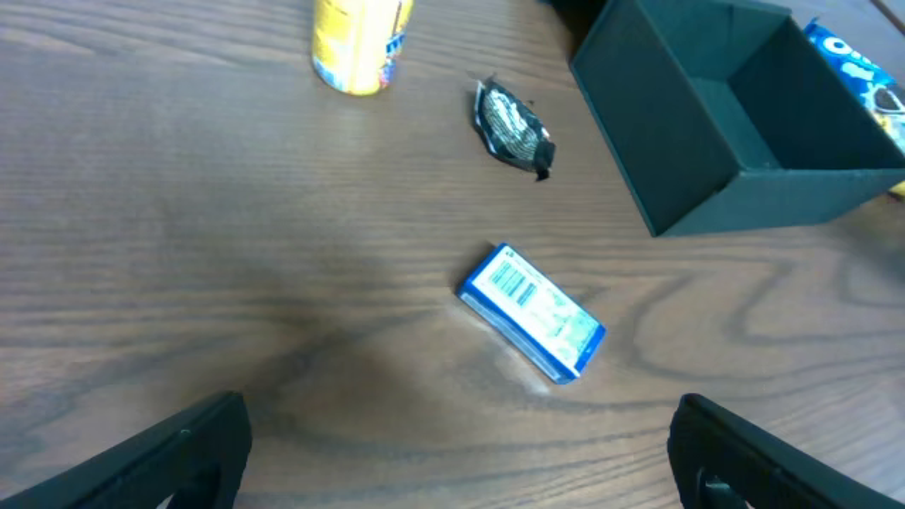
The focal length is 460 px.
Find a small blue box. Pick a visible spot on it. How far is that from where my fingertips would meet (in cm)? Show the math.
Where the fingertips would meet: pixel (451, 417), depth ~ 9.5 cm
Small blue box: pixel (557, 334), depth ~ 24.1 cm
Forward = object depth - fingertip depth = 24.1 - 9.5 = 14.6 cm
Right of the fingertips ~ 5.4 cm
Down from the fingertips ~ 0.8 cm
Total distance = sqrt(forward**2 + right**2 + down**2) = sqrt(14.6**2 + 5.4**2 + 0.8**2) = 15.6 cm
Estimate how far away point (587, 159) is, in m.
0.352
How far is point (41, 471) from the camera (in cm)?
17.0
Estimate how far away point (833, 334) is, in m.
0.344
